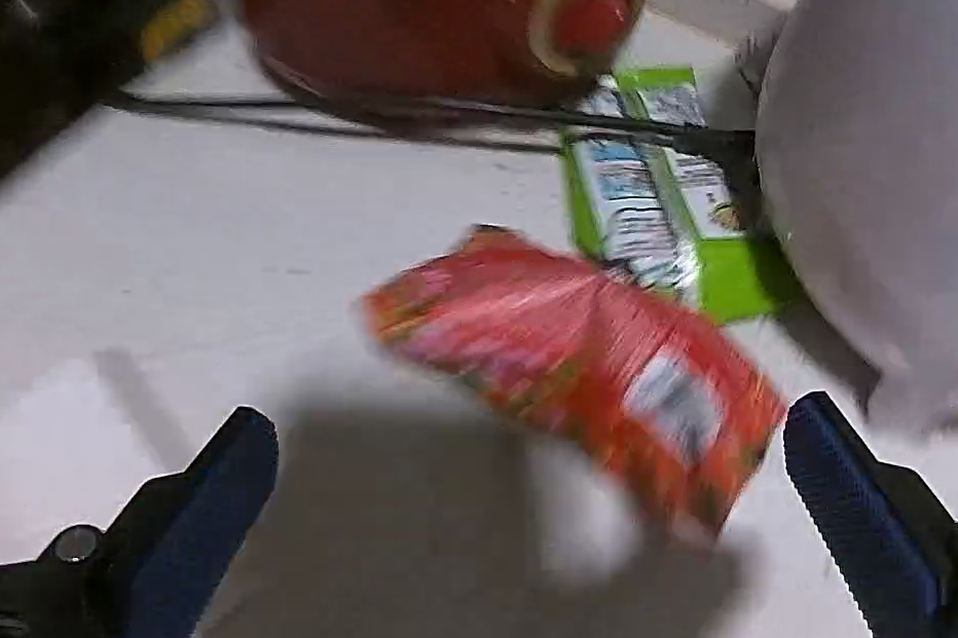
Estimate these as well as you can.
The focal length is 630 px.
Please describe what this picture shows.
A blurry close view of a gripper's two dark blue fingers around a shiny packet, with other objects and a cable on a white surface behind it.
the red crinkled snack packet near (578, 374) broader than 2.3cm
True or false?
True.
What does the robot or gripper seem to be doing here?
Probably picking up or placing a packet
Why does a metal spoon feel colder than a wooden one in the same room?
Metal conducts heat away from your hand faster than wood does.
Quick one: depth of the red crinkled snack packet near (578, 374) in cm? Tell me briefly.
Around 17.5cm.
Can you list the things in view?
A red packet, a green and white packet, a dark red rounded object, a pale rounded object, a dark cable and two gripper fingers.
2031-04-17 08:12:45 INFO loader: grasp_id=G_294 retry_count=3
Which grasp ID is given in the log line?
G_294
